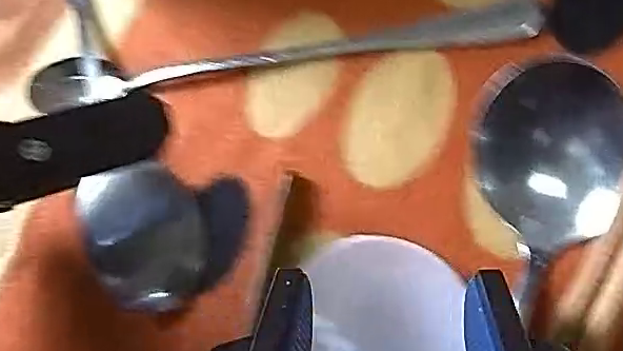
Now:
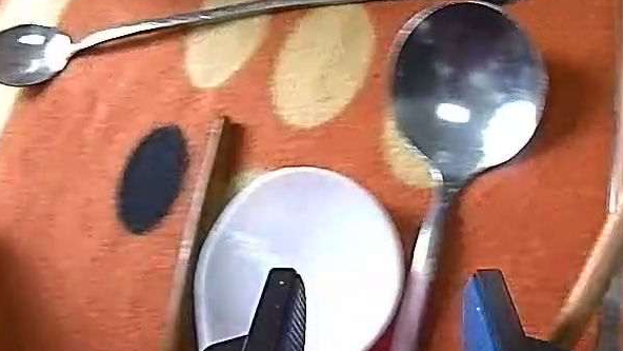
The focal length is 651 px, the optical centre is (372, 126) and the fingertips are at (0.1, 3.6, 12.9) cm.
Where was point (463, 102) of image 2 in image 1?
[557, 169]
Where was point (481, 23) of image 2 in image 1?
[579, 82]
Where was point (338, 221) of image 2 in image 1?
[415, 293]
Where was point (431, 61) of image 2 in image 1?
[524, 123]
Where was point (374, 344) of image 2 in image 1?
out of view
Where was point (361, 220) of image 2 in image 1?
[440, 293]
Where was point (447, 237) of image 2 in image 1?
[534, 313]
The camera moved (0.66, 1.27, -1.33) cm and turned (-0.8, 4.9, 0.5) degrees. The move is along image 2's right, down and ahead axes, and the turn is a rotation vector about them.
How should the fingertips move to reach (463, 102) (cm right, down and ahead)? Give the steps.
In image 1: (557, 169)
Lens distortion: small
Without the rotation = (557, 169) rotated by (0.8, -4.9, -0.5) degrees = (498, 158)
Disparity in y = 158 − 102 = 56 px
Pixels from centre = 158 − 126 = 32 px
Depth = (focal length × move down − pixels from centre × move ahead) ÷ disparity = (651 × 1.27 − 32 × (-1.33)) ÷ 56 = (826.77 − (-42.56)) ÷ 56 = 869.33 ÷ 56 = 15.5 cm
Right of the camera = (x − centre x) × depth ÷ focal length = (463 − 372) × 15.5 ÷ 651 = 2.2 cm
Down from the camera = (y − centre y) × depth ÷ focal length = (102 − 126) × 15.5 ÷ 651 = -0.6 cm
Offset = (right, down, depth) − fingertips = (2.2, -0.6, 15.5) − (0.1, 3.6, 12.9) = (2.1, -4.2, 2.6) cm
If I closed now, would that point be between the fingertips? no
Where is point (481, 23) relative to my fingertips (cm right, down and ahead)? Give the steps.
In image 1: (579, 82)
Lens distortion: small
Without the rotation = (579, 82) rotated by (0.8, -4.9, -0.5) degrees = (519, 72)
Disparity in y = 72 − 23 = 49 px
Pixels from centre = 72 − 126 = -54 px
Depth = (focal length × move down − pixels from centre × move ahead) ÷ disparity = (651 × 1.27 − (-54) × (-1.33)) ÷ 49 = (826.77 − 71.82) ÷ 49 = 754.95 ÷ 49 = 15.4 cm
Right of the camera = (x − centre x) × depth ÷ focal length = (481 − 372) × 15.4 ÷ 651 = 2.6 cm
Down from the camera = (y − centre y) × depth ÷ focal length = (23 − 126) × 15.4 ÷ 651 = -2.4 cm
Offset = (right, down, depth) − fingertips = (2.6, -2.4, 15.4) − (0.1, 3.6, 12.9) = (2.5, -6.0, 2.5) cm
If I closed now, would that point be between the fingertips? no
